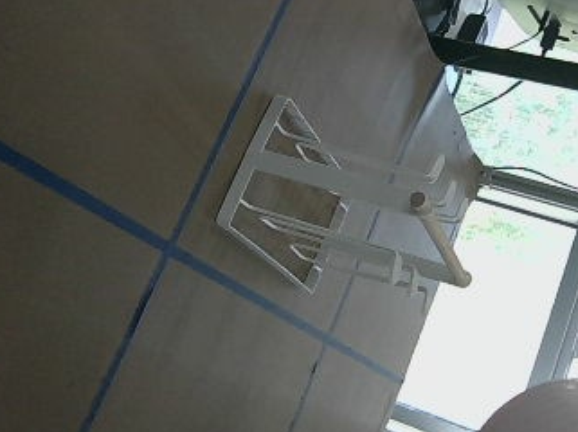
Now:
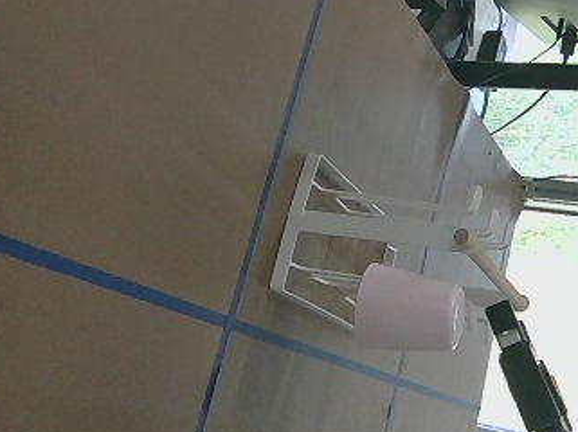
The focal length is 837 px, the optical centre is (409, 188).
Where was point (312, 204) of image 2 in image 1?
[272, 145]
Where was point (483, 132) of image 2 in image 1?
[451, 110]
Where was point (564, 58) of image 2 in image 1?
[543, 51]
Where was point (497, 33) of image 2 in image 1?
[481, 17]
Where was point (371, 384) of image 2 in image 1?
[301, 337]
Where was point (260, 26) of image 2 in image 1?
out of view
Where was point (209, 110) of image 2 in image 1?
[184, 30]
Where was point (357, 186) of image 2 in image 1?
[319, 136]
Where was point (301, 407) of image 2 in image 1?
[228, 347]
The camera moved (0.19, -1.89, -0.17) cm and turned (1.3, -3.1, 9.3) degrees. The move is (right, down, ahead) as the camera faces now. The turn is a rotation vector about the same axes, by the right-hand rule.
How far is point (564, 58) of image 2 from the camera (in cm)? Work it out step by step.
Same point in image 1: (543, 51)
Lens distortion: small
Without the rotation = (543, 51) rotated by (-1.3, 3.1, -9.3) degrees = (566, 46)
Parallax in y = 46 − 58 = -12 px
Pixels from centre = 46 − 188 = -142 px
Depth = (focal length × move down − pixels from centre × move ahead) / parallax = (837 × (-1.89) − (-142) × (-0.17)) / (-12) = (-1581.93 − 24.14) / (-12) = -1606.07 / (-12) = 133.8 cm
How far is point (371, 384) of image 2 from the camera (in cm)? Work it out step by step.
Same point in image 1: (301, 337)
Lens distortion: small
Without the rotation = (301, 337) rotated by (-1.3, 3.1, -9.3) degrees = (373, 368)
Parallax in y = 368 − 384 = -16 px
Pixels from centre = 368 − 188 = 180 px
Depth = (focal length × move down − pixels from centre × move ahead) / parallax = (837 × (-1.89) − 180 × (-0.17)) / (-16) = (-1581.93 − (-30.6)) / (-16) = -1551.33 / (-16) = 97.0 cm
